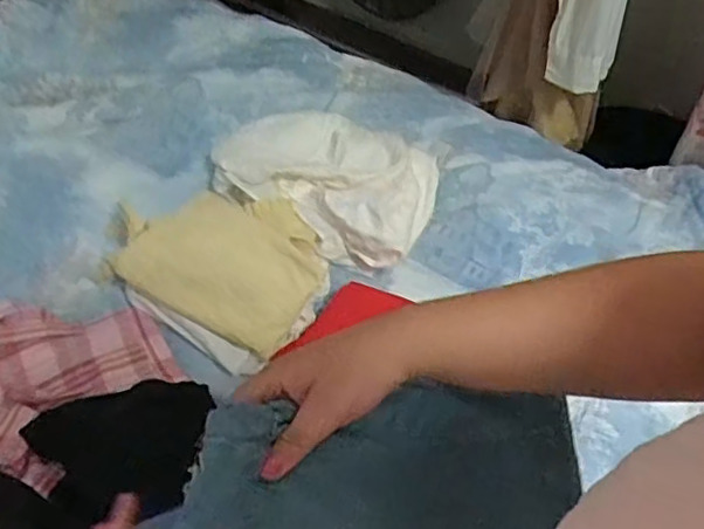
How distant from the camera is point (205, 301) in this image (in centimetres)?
89.6

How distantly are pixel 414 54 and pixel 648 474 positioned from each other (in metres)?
1.515

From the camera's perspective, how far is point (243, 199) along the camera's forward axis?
100.7cm

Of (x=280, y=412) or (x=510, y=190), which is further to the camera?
(x=510, y=190)

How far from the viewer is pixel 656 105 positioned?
142.5 centimetres

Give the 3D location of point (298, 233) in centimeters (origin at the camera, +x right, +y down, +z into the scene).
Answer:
(-7.2, -4.2, 95.8)

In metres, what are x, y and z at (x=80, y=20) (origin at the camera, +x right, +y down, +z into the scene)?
(-0.459, -0.411, 1.197)

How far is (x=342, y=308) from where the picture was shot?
933mm

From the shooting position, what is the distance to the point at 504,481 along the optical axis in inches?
18.62

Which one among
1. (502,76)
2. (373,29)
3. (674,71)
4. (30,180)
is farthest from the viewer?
(373,29)

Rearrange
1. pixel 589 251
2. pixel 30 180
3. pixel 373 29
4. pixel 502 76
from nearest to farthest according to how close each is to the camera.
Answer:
pixel 589 251, pixel 30 180, pixel 502 76, pixel 373 29

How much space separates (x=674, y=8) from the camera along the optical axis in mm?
1178

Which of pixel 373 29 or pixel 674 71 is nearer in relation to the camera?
pixel 674 71

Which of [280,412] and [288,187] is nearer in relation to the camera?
[280,412]

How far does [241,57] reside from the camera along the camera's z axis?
1.168 meters

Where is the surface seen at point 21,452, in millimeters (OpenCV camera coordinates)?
(-382, 217, 821)

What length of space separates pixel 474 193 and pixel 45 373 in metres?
0.638

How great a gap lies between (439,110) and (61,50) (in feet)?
2.040

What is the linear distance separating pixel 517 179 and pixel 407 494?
71.6 cm

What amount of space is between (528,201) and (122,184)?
1.984 ft

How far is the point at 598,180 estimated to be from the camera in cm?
107.4

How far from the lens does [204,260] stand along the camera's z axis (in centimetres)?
91.7

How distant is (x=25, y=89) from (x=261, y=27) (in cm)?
39.2
